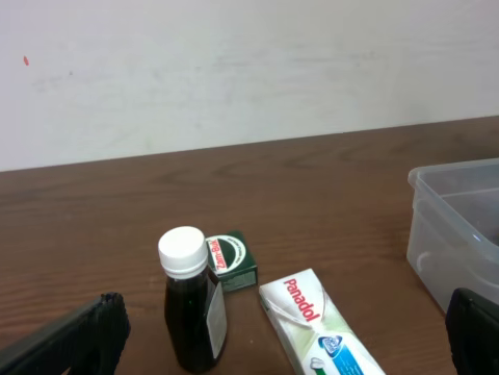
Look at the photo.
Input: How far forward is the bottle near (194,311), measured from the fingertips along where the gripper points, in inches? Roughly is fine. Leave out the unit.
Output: 4
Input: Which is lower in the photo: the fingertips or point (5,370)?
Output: point (5,370)
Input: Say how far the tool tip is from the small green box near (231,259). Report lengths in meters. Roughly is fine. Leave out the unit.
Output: 0.23
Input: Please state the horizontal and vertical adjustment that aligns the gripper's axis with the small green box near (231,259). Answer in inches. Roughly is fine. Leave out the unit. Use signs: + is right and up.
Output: -2, -5
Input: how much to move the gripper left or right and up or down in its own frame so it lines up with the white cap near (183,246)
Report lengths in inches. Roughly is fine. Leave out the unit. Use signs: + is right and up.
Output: -2, -2
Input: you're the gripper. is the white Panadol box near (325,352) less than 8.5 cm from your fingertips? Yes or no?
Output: no
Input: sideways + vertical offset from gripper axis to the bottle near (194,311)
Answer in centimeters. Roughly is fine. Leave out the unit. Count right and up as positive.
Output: -5, -10
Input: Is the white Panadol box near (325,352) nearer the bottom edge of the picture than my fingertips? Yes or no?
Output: yes
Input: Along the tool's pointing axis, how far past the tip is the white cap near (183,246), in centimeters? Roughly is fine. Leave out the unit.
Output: 10
